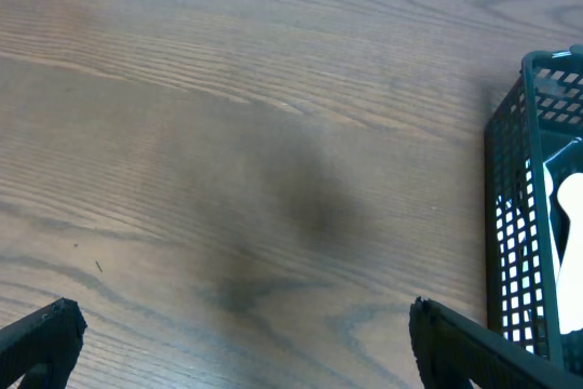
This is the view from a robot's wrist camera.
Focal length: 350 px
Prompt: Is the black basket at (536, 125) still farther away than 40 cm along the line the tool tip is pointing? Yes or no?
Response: No

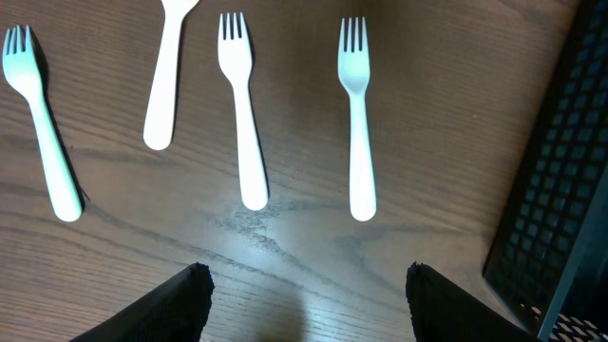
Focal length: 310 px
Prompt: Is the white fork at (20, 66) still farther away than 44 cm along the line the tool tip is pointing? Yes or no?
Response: No

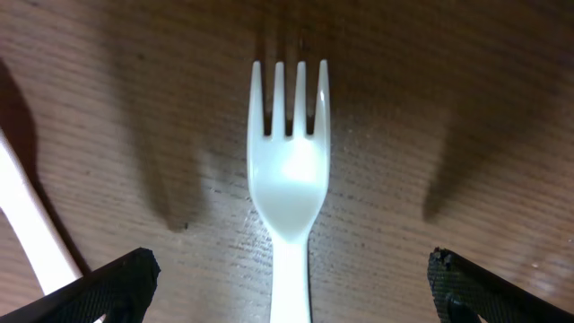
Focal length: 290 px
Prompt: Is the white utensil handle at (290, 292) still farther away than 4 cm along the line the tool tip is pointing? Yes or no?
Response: No

